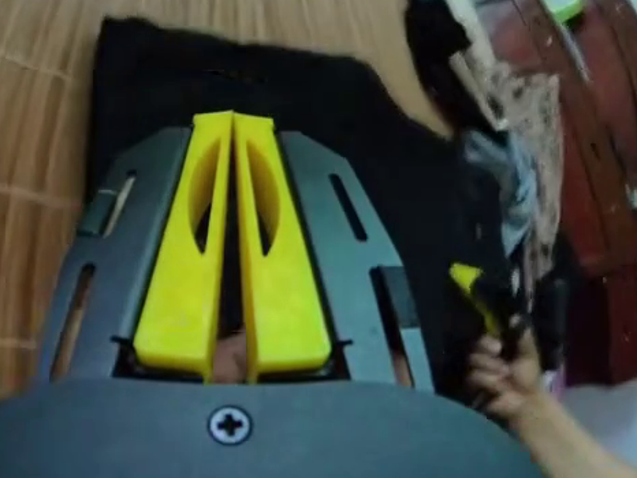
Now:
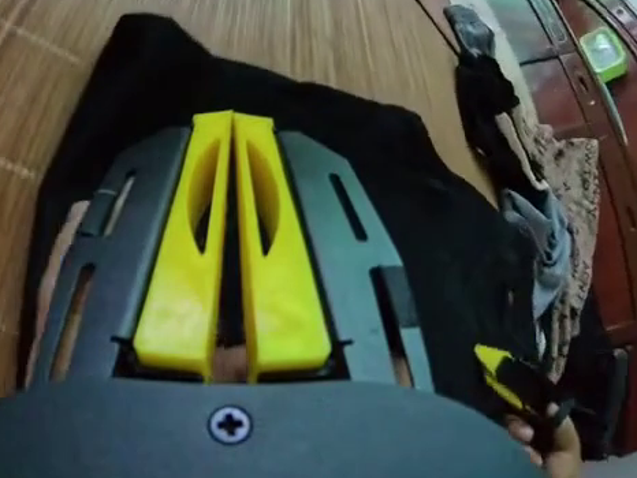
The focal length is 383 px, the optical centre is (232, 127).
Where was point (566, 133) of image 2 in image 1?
[524, 70]
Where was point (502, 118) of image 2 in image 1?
[456, 59]
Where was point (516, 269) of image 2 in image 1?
[481, 205]
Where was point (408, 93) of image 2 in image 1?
[351, 39]
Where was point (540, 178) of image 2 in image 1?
[499, 116]
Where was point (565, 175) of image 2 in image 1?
[525, 112]
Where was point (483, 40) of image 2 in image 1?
out of view
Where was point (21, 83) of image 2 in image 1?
out of view
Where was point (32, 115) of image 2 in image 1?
out of view
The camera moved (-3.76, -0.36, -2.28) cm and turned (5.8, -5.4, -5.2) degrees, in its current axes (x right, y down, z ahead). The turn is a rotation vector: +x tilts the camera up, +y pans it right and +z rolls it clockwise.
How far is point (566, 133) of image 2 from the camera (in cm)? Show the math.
Match in image 1: (524, 70)
Lens distortion: too large to triangulate
Estimated depth ≈ 107.7 cm
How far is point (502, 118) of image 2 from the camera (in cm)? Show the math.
Match in image 1: (456, 59)
Lens distortion: too large to triangulate
Estimated depth ≈ 73.5 cm
